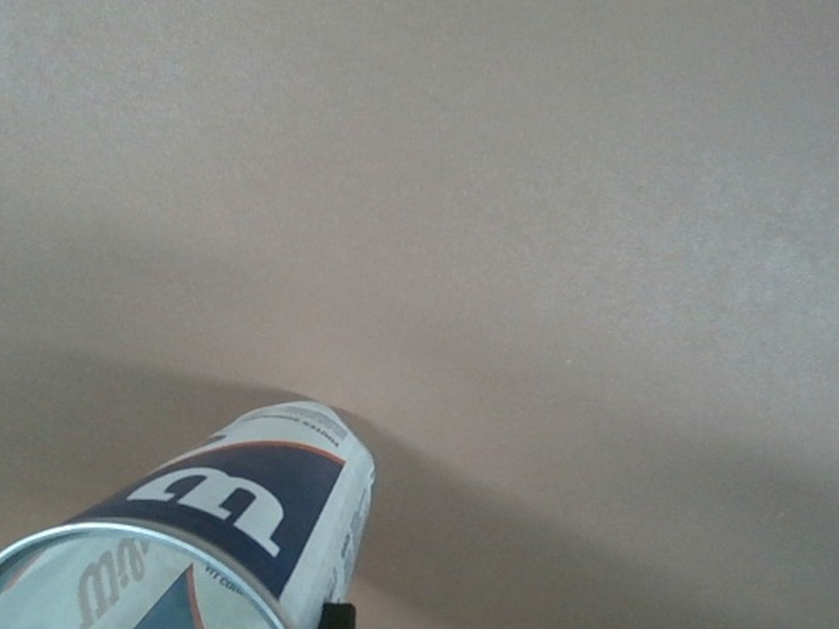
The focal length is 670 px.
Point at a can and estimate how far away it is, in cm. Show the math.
Position in the image: (209, 564)
Opposite edges: (5, 550), (318, 615)
Size in pixels = √((318 − 5)² + (615 − 550)²) = 320 px
Real size ≈ 6.8 cm
Depth = focal length × real size ÷ size in pixels = 670 × 6.8 ÷ 320 = 14.2 cm
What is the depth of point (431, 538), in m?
0.337
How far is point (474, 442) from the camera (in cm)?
32.4
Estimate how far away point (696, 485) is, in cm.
32.2
